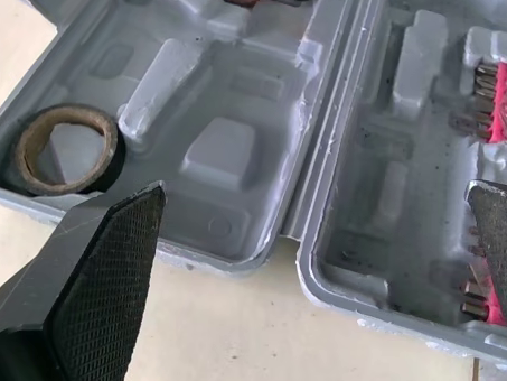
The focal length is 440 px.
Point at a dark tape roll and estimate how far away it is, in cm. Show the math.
Pixel: (34, 136)
Endpoints: (13, 153), (124, 145)
Size in the image = √((124 - 13)² + (153 - 145)²) = 111 px
True size ≈ 4.3 cm
Depth = focal length × true size / size in the image = 440 × 4.3 / 111 = 17.0 cm
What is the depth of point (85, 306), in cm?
6.3
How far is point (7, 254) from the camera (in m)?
0.16
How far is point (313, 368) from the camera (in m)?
0.15
